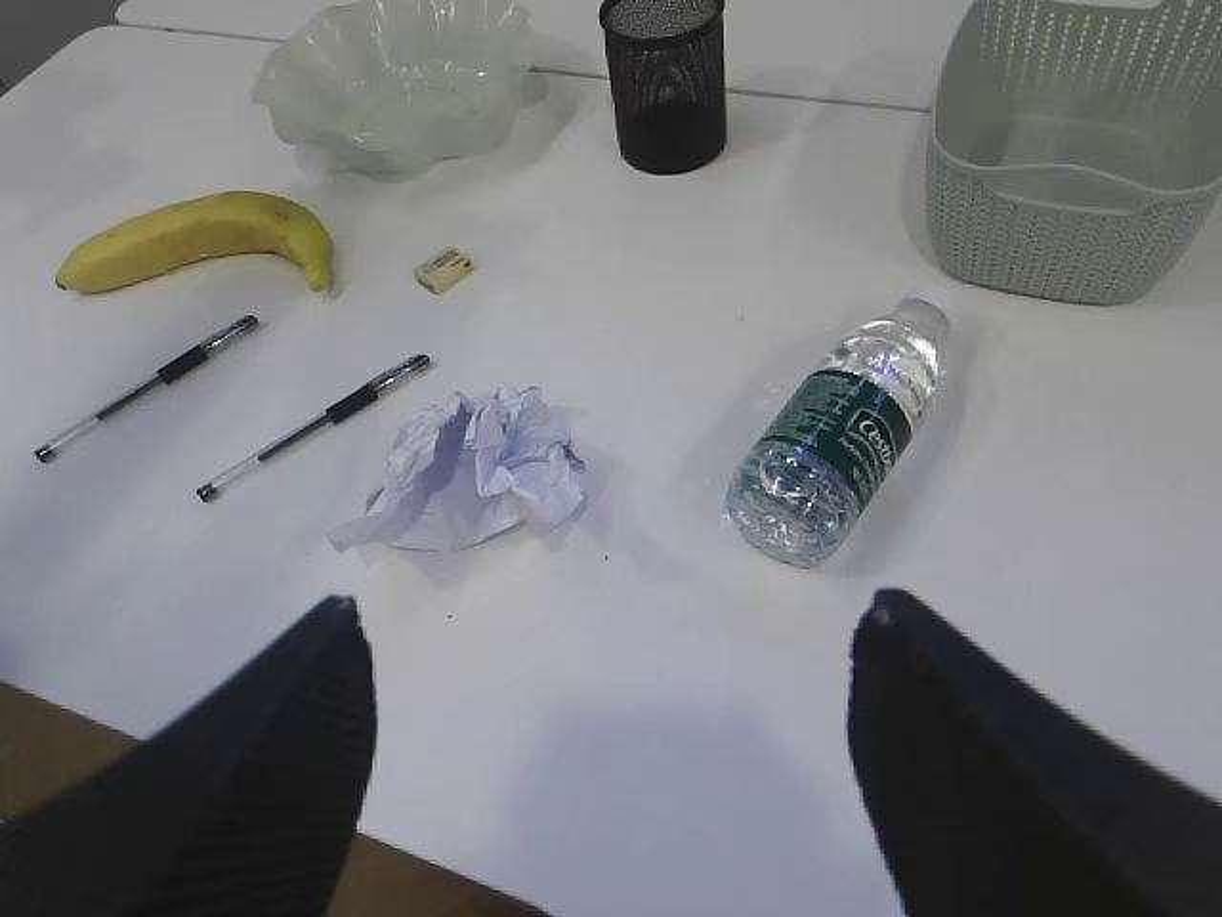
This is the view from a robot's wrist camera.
<question>Give your best guess for how wide the bottle is.
Options: 21 mm | 56 mm | 13 mm | 35 mm</question>
<answer>56 mm</answer>
<question>Give the depth of the bottle relative to the camera.
Options: 639 mm | 425 mm</question>
<answer>425 mm</answer>
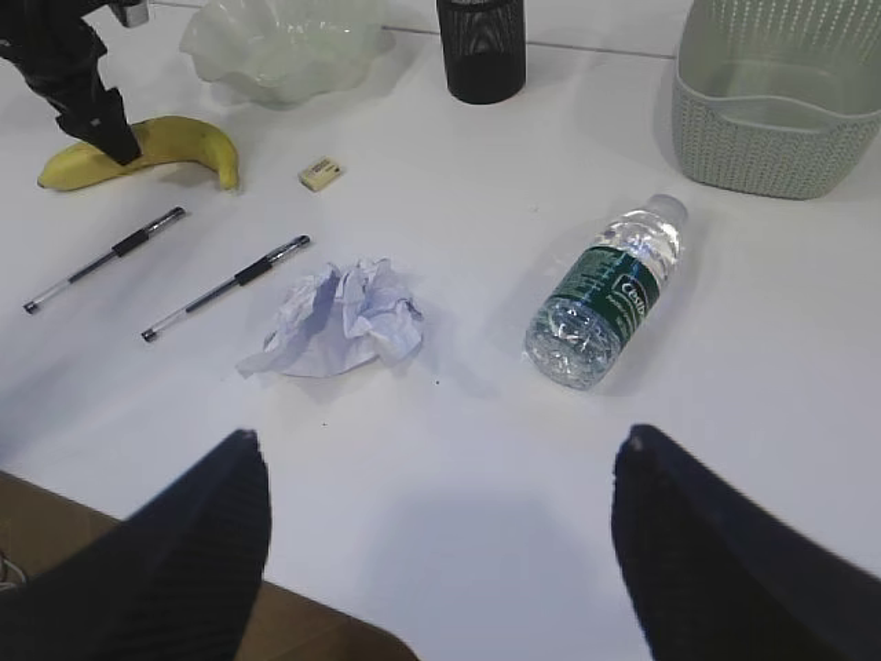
<question>Give the depth of the basket relative to the camera.
Options: 388 mm | 627 mm</question>
<answer>627 mm</answer>
